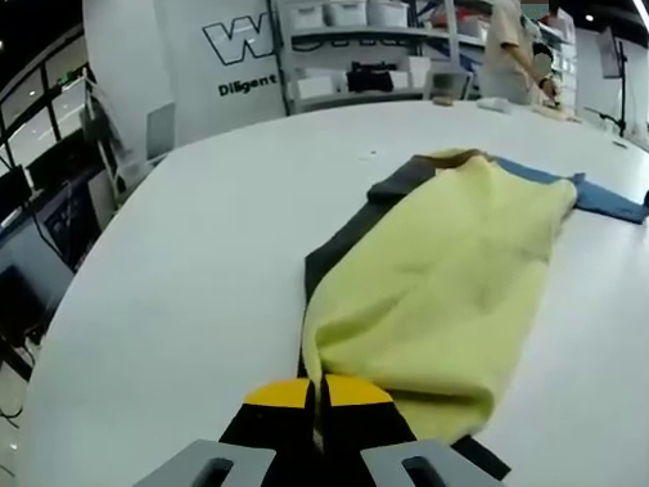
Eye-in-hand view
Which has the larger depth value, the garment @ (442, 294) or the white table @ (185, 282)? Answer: The more distant is the white table.
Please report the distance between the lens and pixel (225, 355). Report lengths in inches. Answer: Close to 6.2 inches.
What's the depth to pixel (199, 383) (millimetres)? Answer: I'd say 139 millimetres.
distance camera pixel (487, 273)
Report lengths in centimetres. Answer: Estimated at 15.2 centimetres.
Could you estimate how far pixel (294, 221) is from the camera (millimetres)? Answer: Estimated at 277 millimetres.
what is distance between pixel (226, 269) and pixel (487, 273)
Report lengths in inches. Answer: approx 8.1 inches
